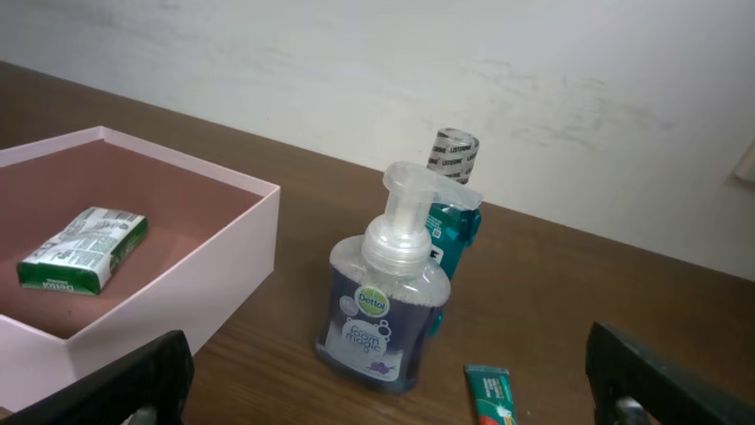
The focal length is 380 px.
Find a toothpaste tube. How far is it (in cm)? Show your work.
Position in the image: (488, 381)
Edge pixels: (473, 397), (511, 391)
Span in the image = √((511 − 473)² + (397 − 391)²) = 38 px
True span ≈ 3.0 cm
Depth = focal length × true span / span in the image = 380 × 3.0 / 38 = 30.0 cm
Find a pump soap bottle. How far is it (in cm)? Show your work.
Position in the image: (389, 287)
Edge pixels: (332, 252), (448, 296)
Span in the image = √((448 − 332)² + (296 − 252)²) = 124 px
True span ≈ 8.0 cm
Depth = focal length × true span / span in the image = 380 × 8.0 / 124 = 24.5 cm
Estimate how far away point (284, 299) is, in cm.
34.1
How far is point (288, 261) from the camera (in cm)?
38.9
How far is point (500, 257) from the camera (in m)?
0.483
